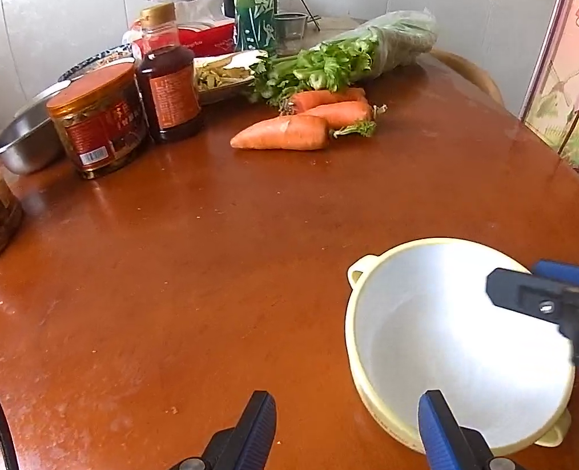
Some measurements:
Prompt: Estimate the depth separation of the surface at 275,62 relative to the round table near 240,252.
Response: With the round table near 240,252 set to zero depth, the surface at 275,62 sits at 149 mm.

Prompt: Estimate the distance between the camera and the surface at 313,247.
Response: The camera is separated from the surface at 313,247 by 233 mm.

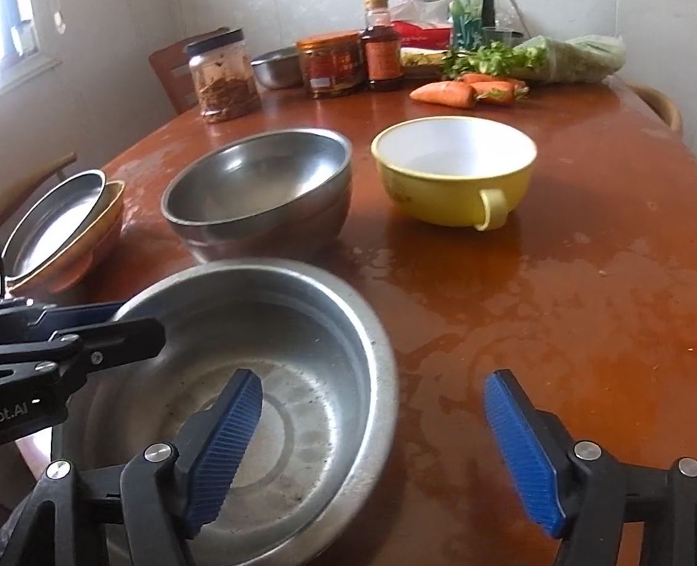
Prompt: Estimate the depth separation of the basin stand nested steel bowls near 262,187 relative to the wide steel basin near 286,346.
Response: With the wide steel basin near 286,346 set to zero depth, the basin stand nested steel bowls near 262,187 sits at 69 mm.

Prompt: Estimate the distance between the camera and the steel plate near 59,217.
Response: The camera is separated from the steel plate near 59,217 by 298 mm.

